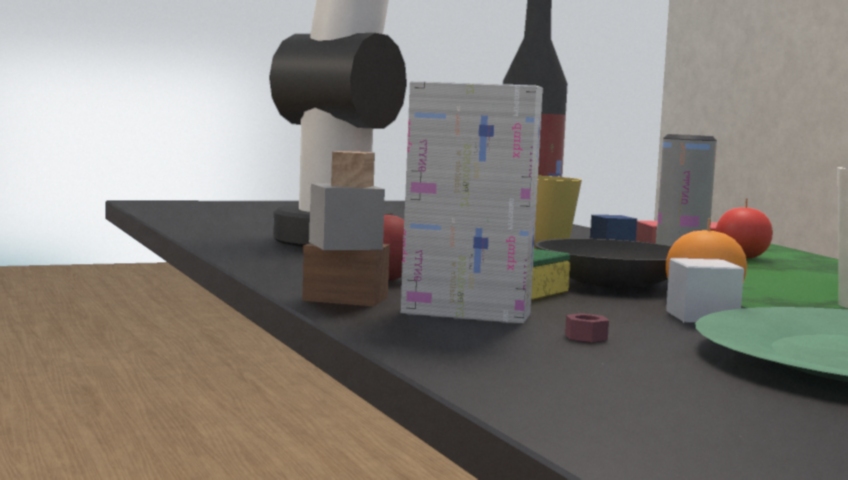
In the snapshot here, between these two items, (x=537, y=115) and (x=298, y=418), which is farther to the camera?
(x=298, y=418)

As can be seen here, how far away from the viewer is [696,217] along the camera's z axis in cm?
104.2

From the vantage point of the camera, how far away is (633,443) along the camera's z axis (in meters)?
0.47

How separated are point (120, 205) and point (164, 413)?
4.451 feet

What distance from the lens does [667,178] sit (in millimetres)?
1050

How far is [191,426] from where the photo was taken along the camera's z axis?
2590 mm

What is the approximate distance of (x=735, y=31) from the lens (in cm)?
555.5

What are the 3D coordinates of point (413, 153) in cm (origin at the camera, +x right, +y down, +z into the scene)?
(-0.7, -6.1, 73.7)

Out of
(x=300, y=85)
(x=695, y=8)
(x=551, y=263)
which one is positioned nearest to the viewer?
(x=551, y=263)

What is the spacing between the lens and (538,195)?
110.2 centimetres

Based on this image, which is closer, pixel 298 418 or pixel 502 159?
pixel 502 159

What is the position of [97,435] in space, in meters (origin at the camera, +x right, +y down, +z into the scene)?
(-0.782, 0.468, 2.490)

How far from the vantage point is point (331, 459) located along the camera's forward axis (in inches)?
94.06

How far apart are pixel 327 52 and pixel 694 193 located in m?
0.40

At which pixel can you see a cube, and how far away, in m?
[703,288], 0.760 m

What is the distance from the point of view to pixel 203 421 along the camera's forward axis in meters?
2.63

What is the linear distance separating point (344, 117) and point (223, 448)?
5.019 feet

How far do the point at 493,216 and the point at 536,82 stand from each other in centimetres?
48.1
